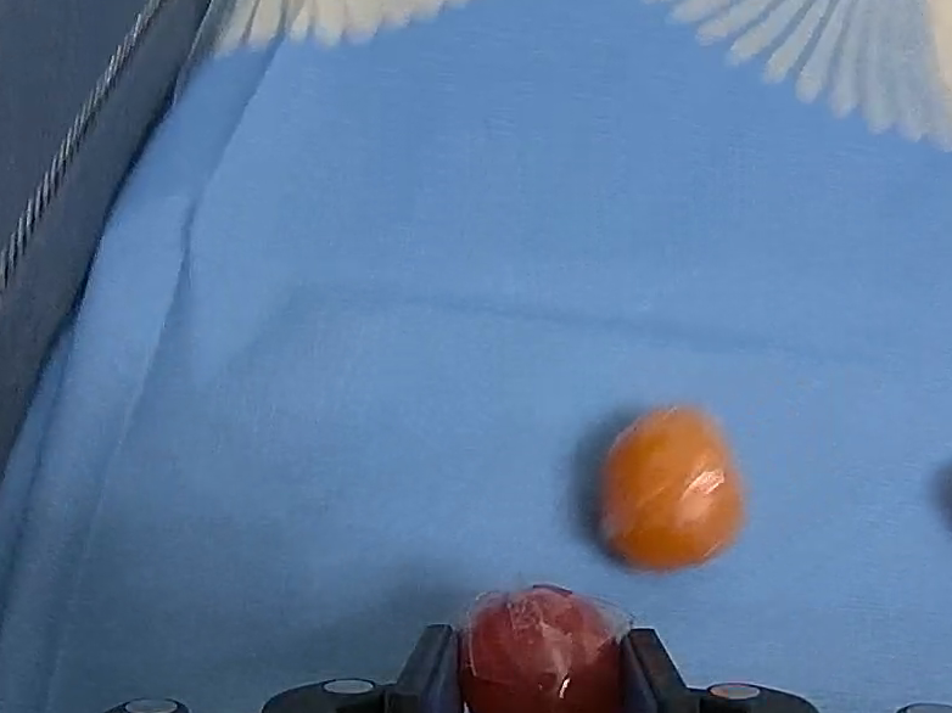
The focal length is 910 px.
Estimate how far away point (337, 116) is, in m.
0.31
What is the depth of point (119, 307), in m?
0.25
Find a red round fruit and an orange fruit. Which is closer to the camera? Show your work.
Red round fruit: pixel (542, 651), depth ≈ 14.6 cm
Orange fruit: pixel (670, 487), depth ≈ 21.7 cm
Depths: 14.6 < 21.7
Answer: red round fruit
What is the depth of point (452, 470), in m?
0.24
